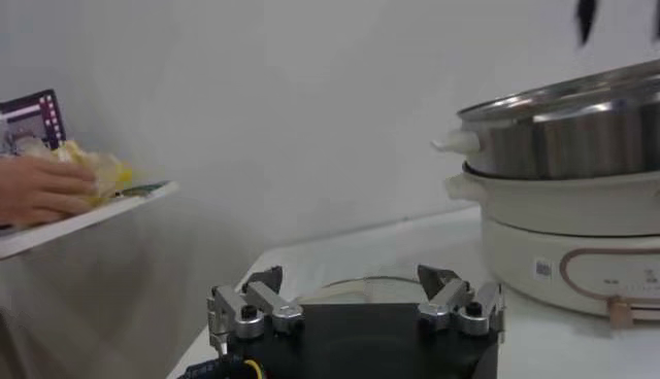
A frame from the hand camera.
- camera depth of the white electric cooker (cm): 30.2
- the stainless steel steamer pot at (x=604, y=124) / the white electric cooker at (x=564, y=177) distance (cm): 5.3
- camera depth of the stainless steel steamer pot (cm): 27.3
